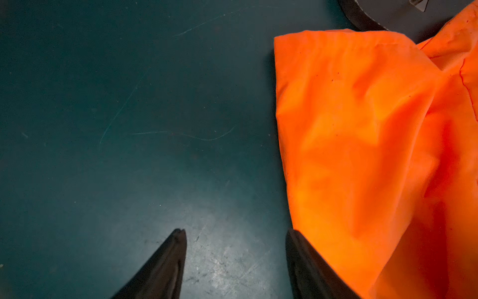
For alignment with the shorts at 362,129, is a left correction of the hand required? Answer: no
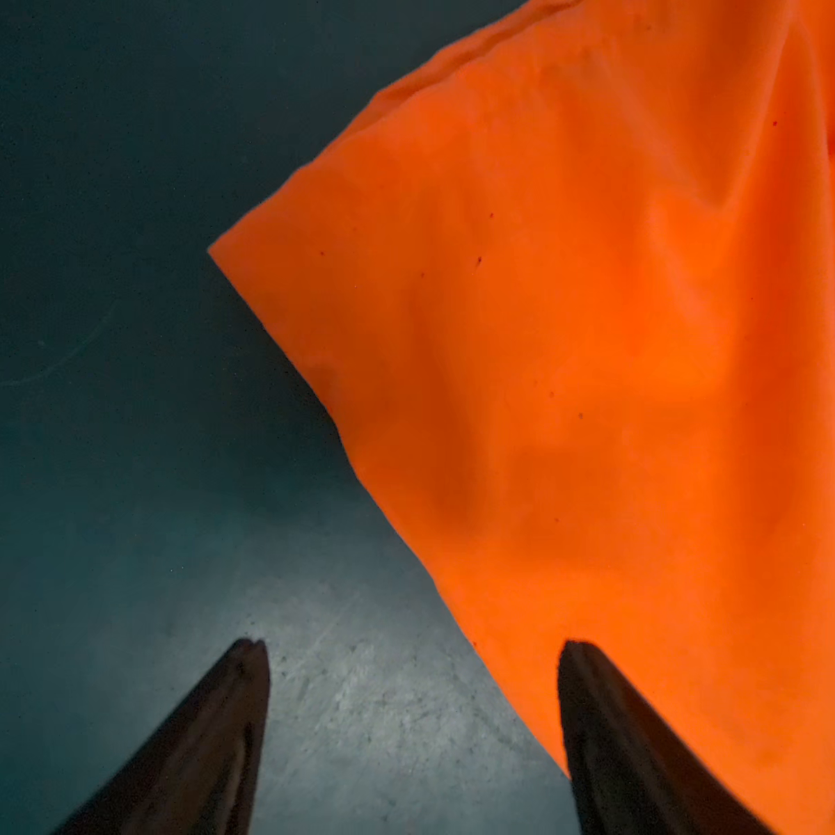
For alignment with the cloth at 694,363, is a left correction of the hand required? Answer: no
